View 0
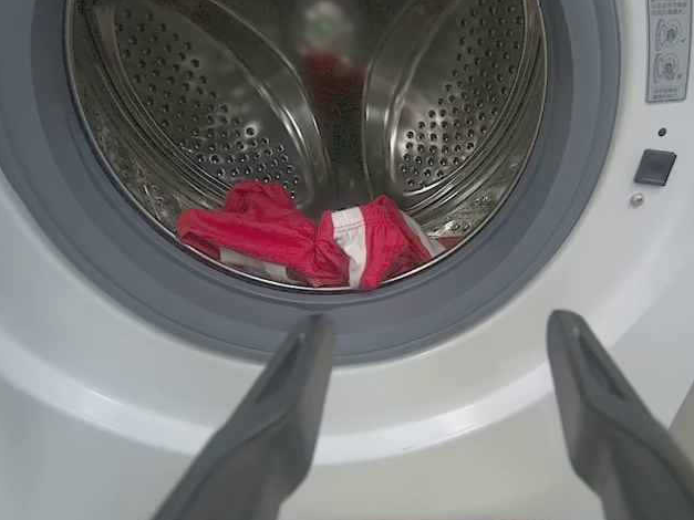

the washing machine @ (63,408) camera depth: 15.0 inches
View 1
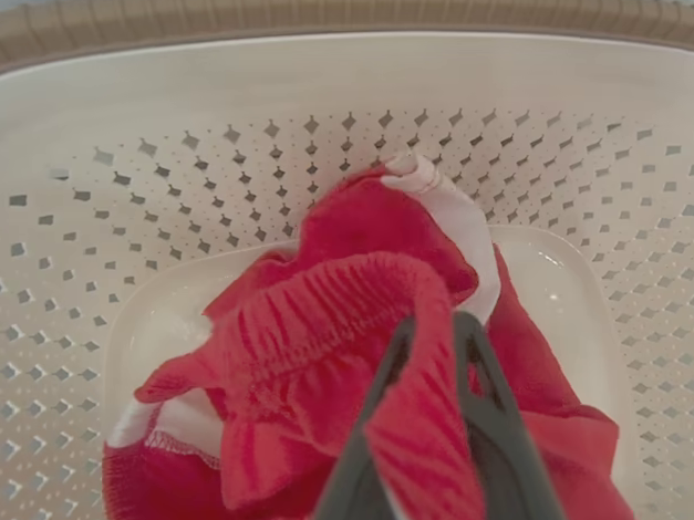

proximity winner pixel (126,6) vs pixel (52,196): pixel (126,6)
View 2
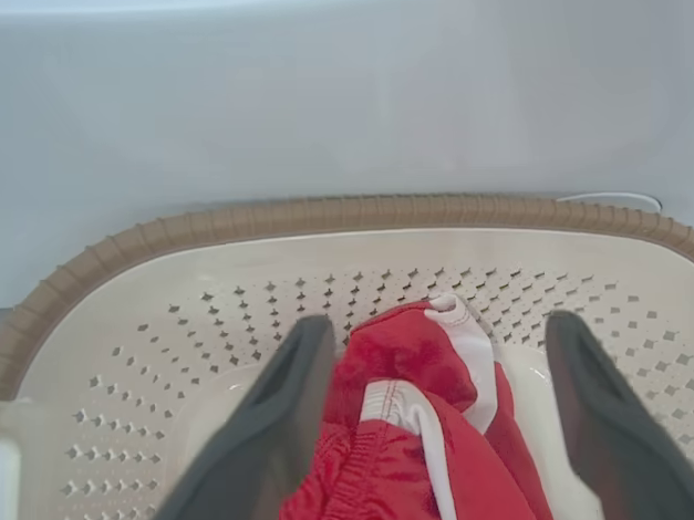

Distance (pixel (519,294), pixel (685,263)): 3.5 inches
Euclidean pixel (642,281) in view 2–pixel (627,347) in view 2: 1.5 inches
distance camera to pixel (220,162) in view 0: 27.7 inches
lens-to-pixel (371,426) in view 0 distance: 16.6 inches
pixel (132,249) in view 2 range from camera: 8.6 inches
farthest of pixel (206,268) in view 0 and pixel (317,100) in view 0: pixel (317,100) in view 0
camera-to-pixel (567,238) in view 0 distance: 13.8 inches
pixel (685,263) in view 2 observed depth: 8.3 inches
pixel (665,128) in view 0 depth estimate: 12.2 inches
